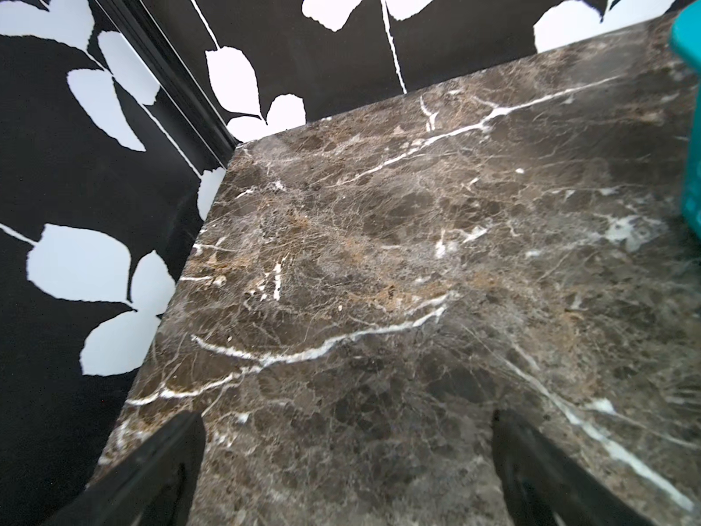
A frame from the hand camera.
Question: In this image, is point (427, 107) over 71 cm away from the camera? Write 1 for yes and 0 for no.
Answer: 0

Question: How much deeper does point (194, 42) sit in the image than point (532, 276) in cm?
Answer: Roughly 17.2 cm

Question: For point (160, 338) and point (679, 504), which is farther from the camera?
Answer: Point (160, 338)

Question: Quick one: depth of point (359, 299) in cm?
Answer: Roughly 23.6 cm

